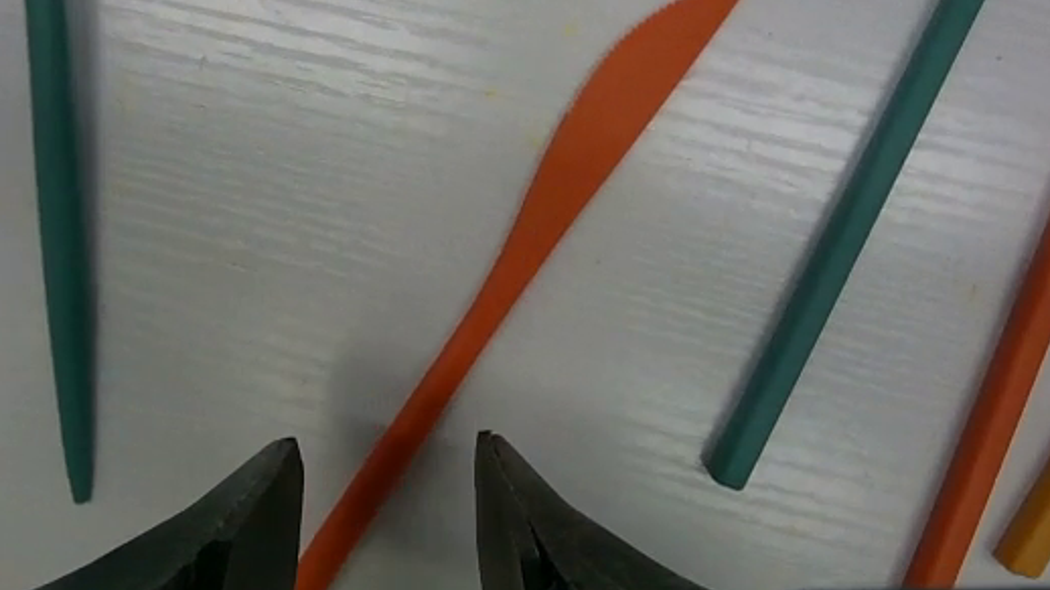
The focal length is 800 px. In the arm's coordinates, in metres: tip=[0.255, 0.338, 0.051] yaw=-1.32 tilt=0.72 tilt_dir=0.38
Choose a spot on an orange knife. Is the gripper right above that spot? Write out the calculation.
Orange knife: at (574, 167)
Spot straight below the gripper: (402, 429)
Error right in the image ≈ 0.035 m
Error up in the image ≈ 0.053 m
Image right, in the arm's axes = (cos(yaw), sin(yaw)) = (cos(-1.32), sin(-1.32)) = (0.248, -0.969)
Image up, in the arm's axes = (-sin(yaw), cos(yaw)) = (0.969, 0.248)
Move = error right * image right + error up * image up = 0.035 * (0.248, -0.969) + 0.053 * (0.969, 0.248) = (0.060, -0.021) m
Target = tip + move = (0.255, 0.338) + (0.060, -0.021) = (0.315, 0.317) m
Length of the move = sqrt(0.060^2 + (-0.021)^2) = 0.064 m
Lined up (within 0.02 m)? 0.064 >= 0.02, so no
